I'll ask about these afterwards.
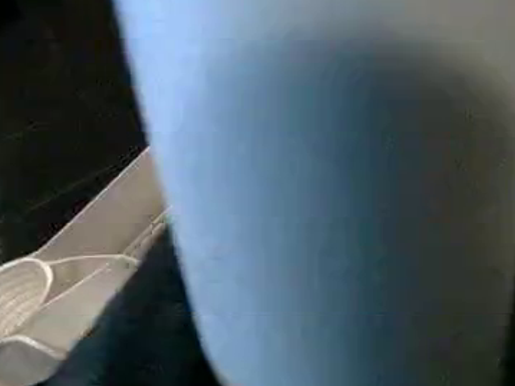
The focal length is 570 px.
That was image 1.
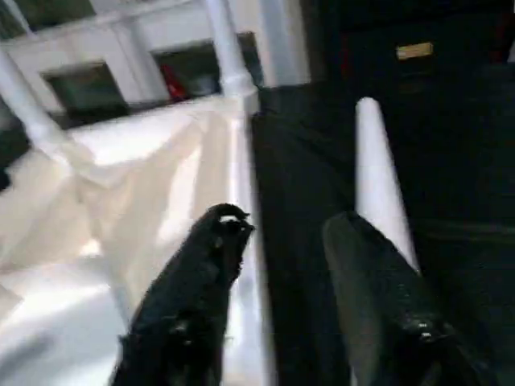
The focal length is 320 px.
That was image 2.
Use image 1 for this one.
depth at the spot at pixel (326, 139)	2in.
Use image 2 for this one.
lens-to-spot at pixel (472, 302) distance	8in.
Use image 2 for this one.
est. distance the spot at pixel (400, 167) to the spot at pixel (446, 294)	6in.
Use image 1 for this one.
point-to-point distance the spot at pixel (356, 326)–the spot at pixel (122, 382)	1in.
